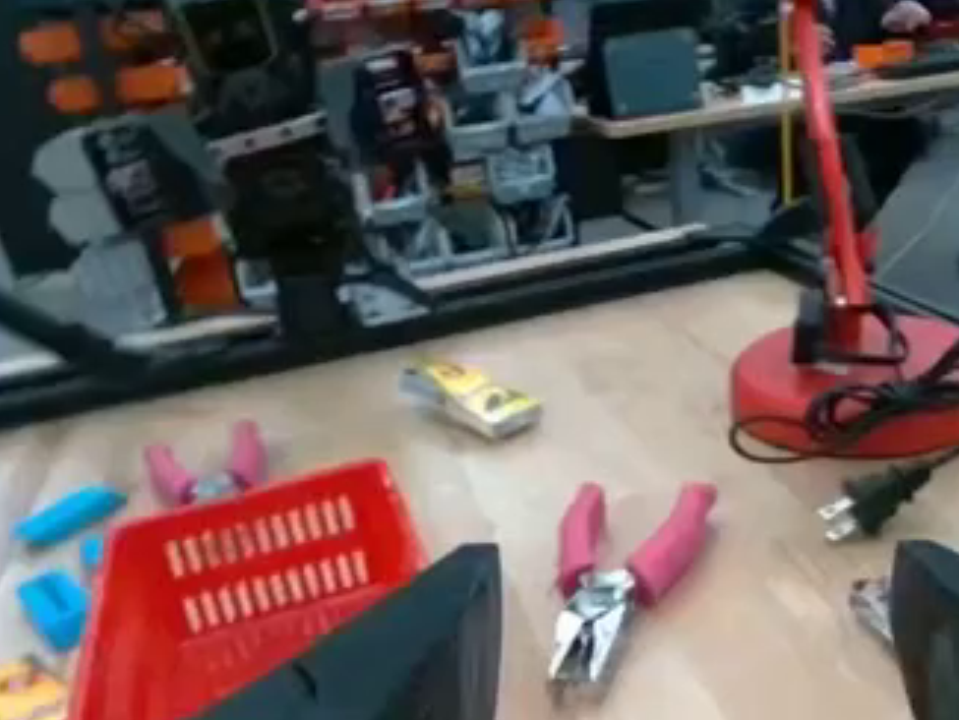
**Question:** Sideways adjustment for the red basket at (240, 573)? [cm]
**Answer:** left 15.3 centimeters

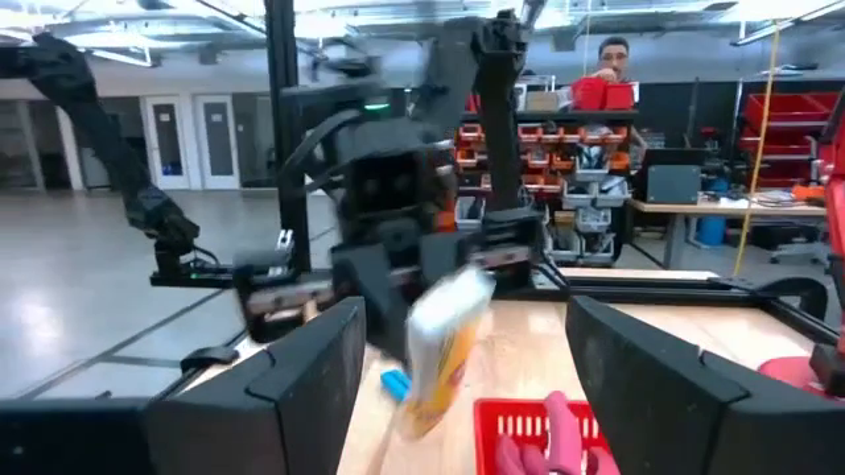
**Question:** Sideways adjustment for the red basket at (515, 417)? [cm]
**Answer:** right 5.8 centimeters

